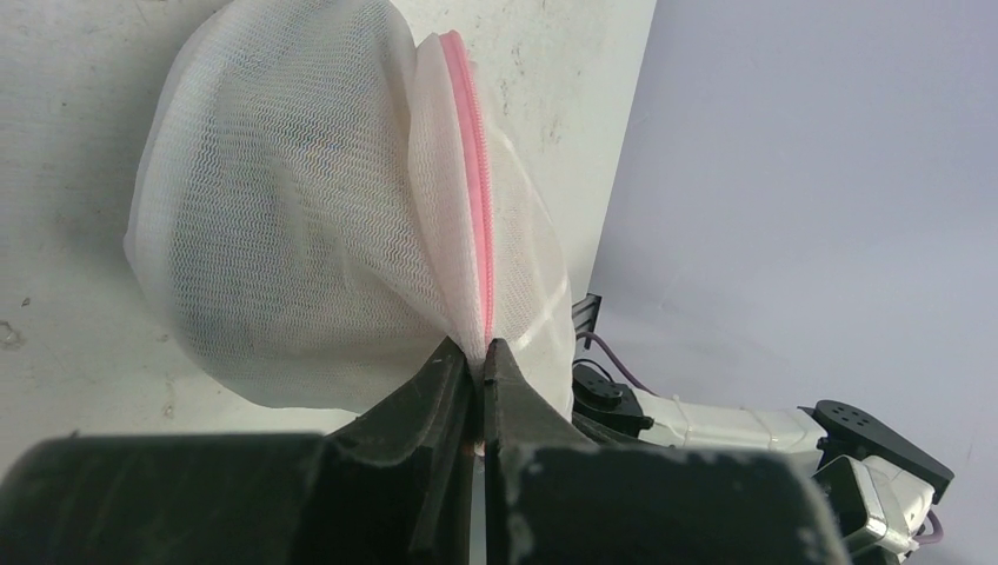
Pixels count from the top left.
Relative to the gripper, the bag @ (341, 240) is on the left.
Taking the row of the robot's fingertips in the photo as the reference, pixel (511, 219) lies above it.
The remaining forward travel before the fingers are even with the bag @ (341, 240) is 2.1 centimetres.
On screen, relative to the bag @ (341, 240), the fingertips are lower.
